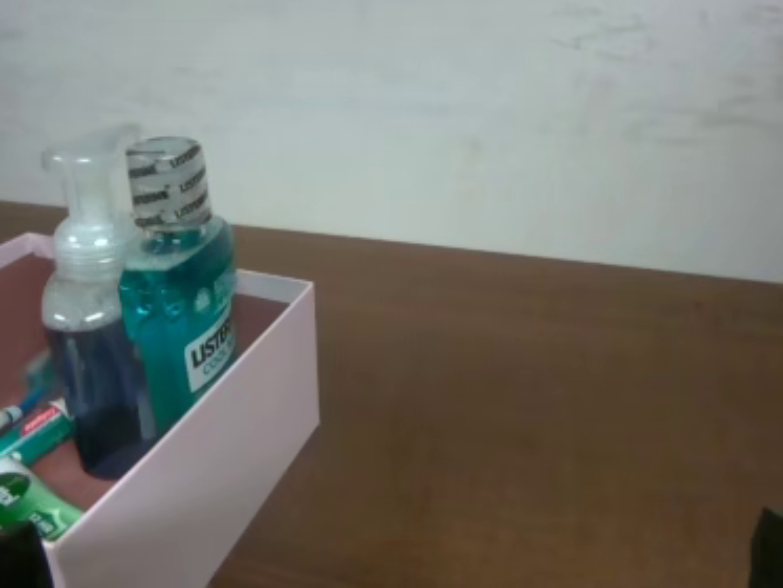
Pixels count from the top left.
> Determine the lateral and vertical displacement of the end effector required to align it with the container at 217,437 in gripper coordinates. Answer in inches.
Move 2.7 in to the left and 3.8 in down.
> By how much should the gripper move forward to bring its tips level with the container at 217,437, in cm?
16.6 cm forward.
